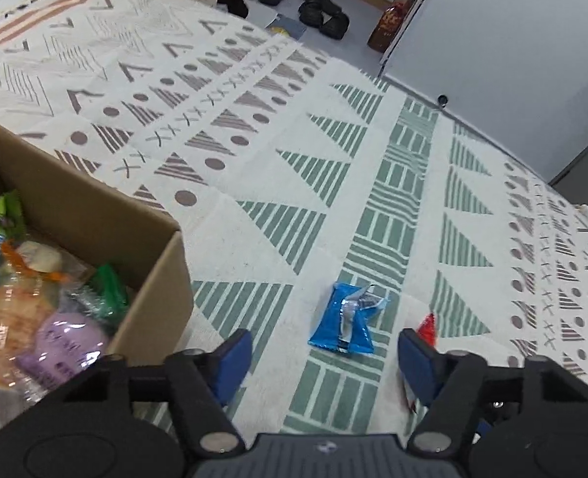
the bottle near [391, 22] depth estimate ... 57.3 inches
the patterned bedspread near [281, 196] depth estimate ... 12.0 inches
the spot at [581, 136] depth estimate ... 44.5 inches
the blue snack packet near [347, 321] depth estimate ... 9.2 inches
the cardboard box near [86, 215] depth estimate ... 6.3 inches
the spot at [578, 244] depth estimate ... 16.4 inches
